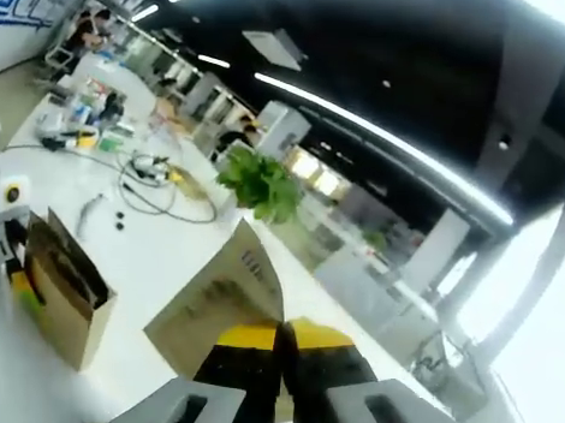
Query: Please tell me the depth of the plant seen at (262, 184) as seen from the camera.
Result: Depth: 89.7 centimetres.
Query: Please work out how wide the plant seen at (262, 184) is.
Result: Best guess: 19.6 centimetres.
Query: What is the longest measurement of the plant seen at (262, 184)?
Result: around 30.2 centimetres
